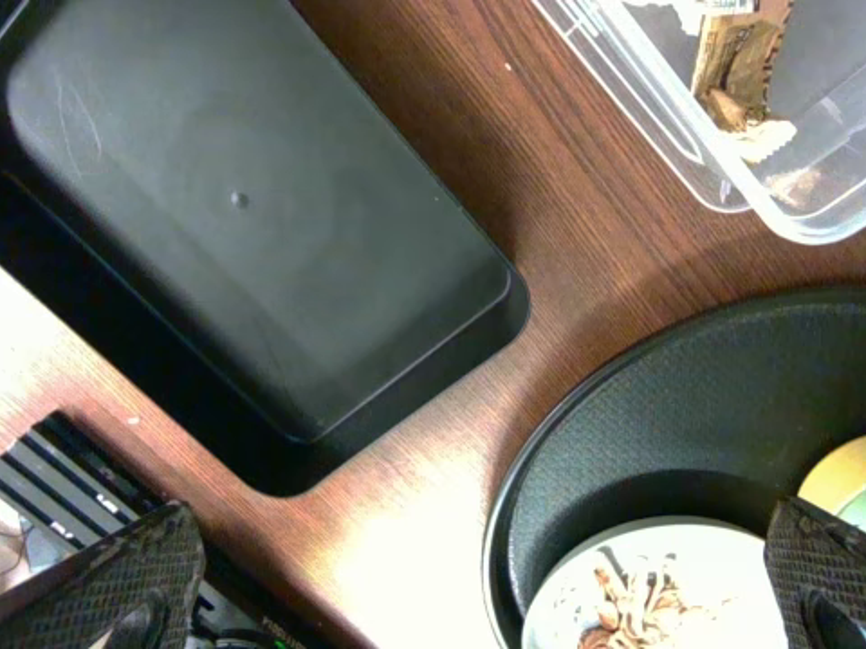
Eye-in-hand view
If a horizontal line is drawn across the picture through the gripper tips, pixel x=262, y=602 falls below it.
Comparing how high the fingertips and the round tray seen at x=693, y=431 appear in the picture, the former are lower.
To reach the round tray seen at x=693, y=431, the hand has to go right.
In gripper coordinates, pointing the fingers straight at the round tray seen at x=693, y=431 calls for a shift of 116mm to the right and 127mm down.
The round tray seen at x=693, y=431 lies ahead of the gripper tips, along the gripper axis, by 201mm.
